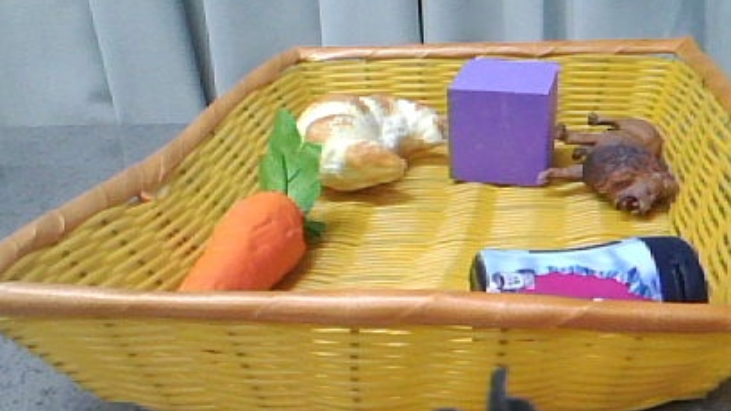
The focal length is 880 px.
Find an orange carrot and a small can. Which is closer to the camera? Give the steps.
Orange carrot: at (254, 245), depth: about 38.9 cm
Small can: at (640, 267), depth: about 30.3 cm
Compare the depths: 30.3 < 38.9
Closer to the camera: small can
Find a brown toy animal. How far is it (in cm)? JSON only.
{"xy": [624, 168], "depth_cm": 47.2}
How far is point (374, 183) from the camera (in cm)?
50.8
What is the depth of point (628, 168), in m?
0.471
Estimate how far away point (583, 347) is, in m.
0.265
